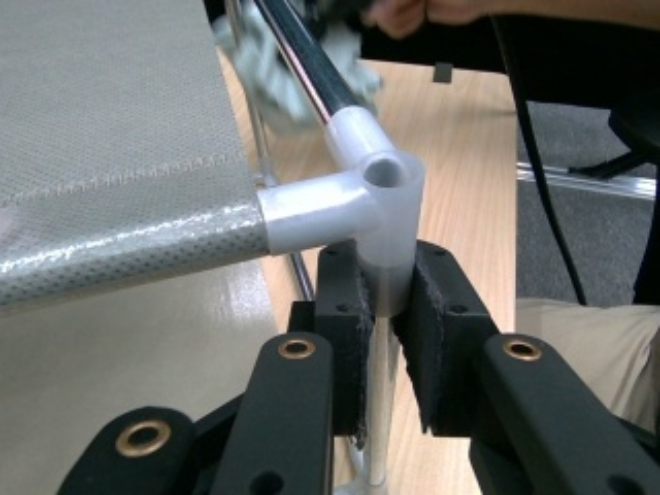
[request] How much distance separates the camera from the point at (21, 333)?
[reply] About 298 millimeters
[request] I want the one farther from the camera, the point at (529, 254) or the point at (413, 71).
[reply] The point at (529, 254)
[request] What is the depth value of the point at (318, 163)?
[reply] About 411 millimeters
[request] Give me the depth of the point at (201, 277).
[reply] About 325 millimeters
